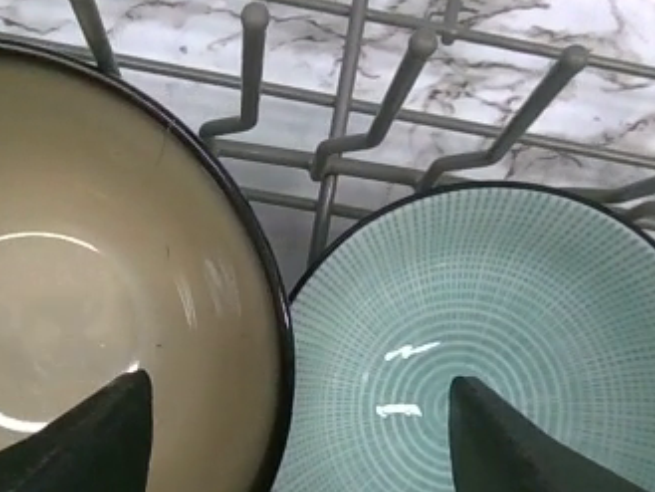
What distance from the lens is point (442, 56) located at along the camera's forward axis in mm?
261

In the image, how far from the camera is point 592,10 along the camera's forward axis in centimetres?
26.5

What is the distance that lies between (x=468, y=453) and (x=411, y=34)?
0.173 m

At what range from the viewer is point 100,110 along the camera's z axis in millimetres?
157

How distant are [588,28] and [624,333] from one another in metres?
0.119

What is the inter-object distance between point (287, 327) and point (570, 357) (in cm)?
8.5

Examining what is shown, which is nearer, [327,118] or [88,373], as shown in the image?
[88,373]

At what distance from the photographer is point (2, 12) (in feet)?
0.823

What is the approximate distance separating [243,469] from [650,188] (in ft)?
0.557

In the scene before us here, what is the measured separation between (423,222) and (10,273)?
3.88 inches

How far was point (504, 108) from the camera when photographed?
261 millimetres

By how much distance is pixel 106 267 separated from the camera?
0.185 meters

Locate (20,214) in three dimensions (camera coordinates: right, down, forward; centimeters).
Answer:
(-7.0, -0.7, 17.9)

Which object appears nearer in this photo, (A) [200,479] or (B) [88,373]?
(A) [200,479]

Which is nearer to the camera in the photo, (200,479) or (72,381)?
(200,479)

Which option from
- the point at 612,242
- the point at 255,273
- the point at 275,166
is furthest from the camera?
the point at 275,166

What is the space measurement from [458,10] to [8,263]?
0.163 meters

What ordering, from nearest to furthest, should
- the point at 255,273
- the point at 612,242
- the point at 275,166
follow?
1. the point at 255,273
2. the point at 612,242
3. the point at 275,166

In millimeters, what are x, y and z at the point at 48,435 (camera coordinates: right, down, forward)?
(-40, 27, 110)

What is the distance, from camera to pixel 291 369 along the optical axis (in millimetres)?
156

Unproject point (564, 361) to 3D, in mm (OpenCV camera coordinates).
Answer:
(62, 30, 203)

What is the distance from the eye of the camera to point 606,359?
0.198m

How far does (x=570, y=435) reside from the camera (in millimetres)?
201
